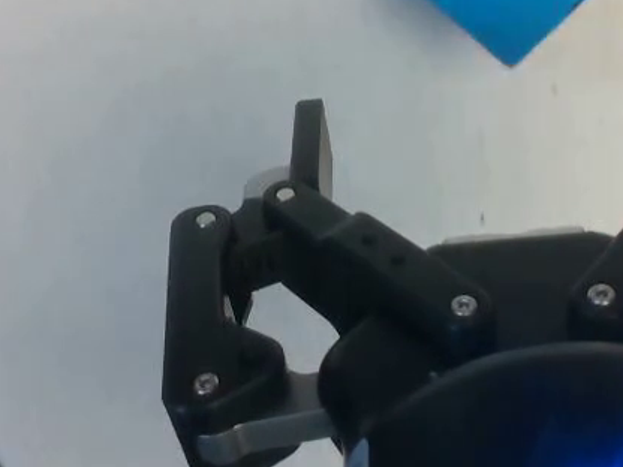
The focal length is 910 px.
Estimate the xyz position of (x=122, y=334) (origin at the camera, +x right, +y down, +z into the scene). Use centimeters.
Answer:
(-9.7, 5.2, 47.4)

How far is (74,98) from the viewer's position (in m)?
0.396

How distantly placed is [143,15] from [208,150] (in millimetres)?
66

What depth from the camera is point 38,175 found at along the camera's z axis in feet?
1.380

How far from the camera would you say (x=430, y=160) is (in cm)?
40.1

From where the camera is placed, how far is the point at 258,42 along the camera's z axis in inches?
14.76

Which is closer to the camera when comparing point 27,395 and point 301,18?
point 301,18

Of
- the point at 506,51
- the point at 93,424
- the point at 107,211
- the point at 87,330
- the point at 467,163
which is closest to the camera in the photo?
the point at 506,51

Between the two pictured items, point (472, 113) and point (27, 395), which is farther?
point (27, 395)

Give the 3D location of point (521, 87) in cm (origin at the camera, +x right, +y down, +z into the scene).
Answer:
(8.8, -6.1, 37.7)

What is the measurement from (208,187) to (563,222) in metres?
0.164

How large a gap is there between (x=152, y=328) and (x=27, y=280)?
64 mm

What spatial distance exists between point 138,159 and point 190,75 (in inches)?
1.96

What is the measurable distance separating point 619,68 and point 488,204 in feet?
0.273

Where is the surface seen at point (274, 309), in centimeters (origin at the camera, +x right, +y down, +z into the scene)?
(-1.8, 3.8, 45.7)

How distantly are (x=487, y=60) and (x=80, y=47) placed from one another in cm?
16.8

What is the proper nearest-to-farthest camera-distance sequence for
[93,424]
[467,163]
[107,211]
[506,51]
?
1. [506,51]
2. [467,163]
3. [107,211]
4. [93,424]

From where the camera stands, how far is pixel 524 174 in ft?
1.318

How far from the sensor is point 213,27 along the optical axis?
0.373 metres

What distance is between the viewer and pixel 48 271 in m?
0.453

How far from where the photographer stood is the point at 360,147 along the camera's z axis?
400 mm

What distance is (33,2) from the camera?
37.2cm

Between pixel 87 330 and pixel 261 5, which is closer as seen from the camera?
pixel 261 5
